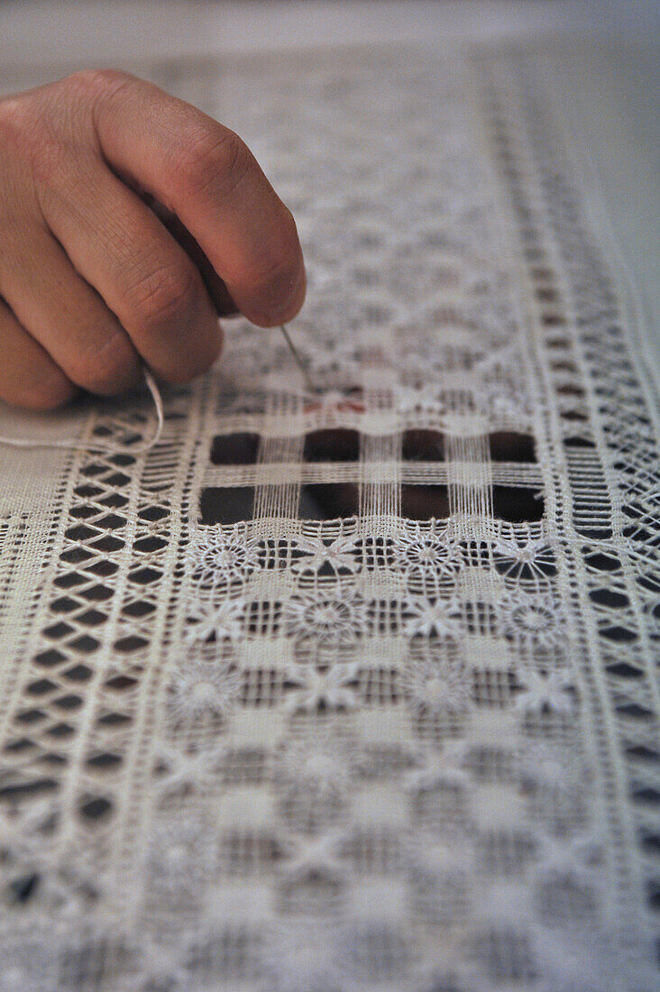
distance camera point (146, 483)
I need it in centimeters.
Approximately 23.2cm
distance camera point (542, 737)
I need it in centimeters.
Approximately 18.9cm
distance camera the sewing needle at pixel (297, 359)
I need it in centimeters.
Approximately 25.9cm
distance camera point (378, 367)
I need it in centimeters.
Approximately 26.1cm
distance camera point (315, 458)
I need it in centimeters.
Approximately 23.9cm
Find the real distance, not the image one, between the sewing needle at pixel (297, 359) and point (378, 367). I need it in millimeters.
Approximately 18mm
